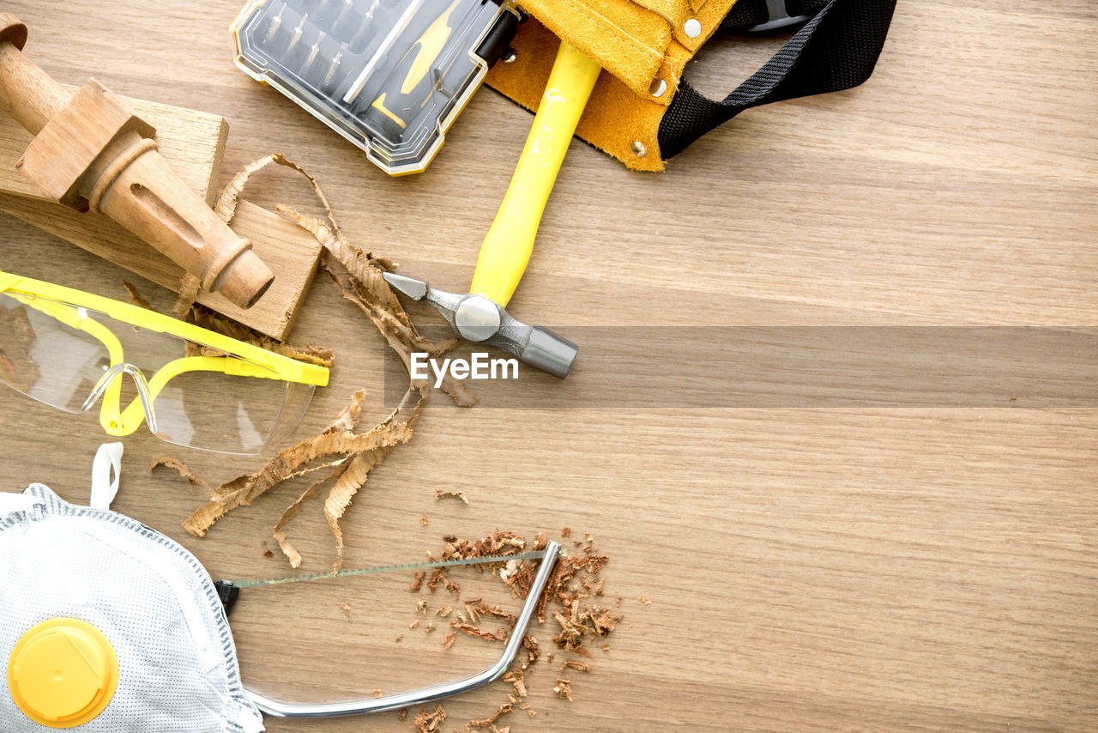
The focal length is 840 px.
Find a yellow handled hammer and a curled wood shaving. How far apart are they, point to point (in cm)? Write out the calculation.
Yellow handled hammer: pixel (520, 230), depth ≈ 36.9 cm
Curled wood shaving: pixel (298, 458), depth ≈ 37.2 cm
Difference in the image plane ≈ 14.1 cm
Depth difference = 37.2 − 36.9 = 0.3 cm
Total distance = √(difference in the image plane² + depth difference²) = √(14.1² + 0.3²) = 14.1 cm
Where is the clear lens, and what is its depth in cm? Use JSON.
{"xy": [228, 411], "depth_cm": 37.4}
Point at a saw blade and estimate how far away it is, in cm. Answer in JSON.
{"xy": [390, 569], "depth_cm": 37.8}
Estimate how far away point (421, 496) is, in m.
0.381
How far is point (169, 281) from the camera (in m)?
0.369
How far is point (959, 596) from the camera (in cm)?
38.5
